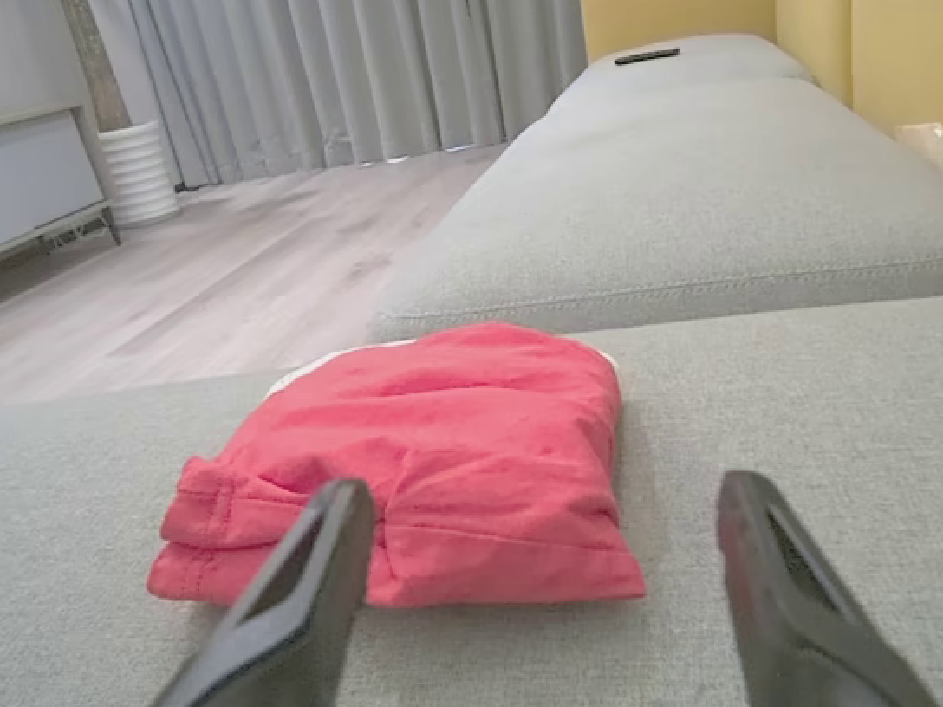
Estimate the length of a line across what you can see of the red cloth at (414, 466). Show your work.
True size ≈ 13.8 cm
Edge pixels: (182, 474), (610, 460)
Apparent size = √((610 - 182)² + (474 - 460)²) = 428 px
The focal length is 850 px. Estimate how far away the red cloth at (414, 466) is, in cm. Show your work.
Depth = focal length · true size / apparent size = 850 · 13.8 / 428 = 27.4 cm
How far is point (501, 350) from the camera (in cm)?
34.2
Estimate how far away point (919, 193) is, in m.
0.745
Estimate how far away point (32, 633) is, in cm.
30.8
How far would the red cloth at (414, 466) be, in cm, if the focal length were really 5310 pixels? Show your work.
Depth = focal length · true size / apparent size = 5310 · 13.8 / 428 = 171.2 cm
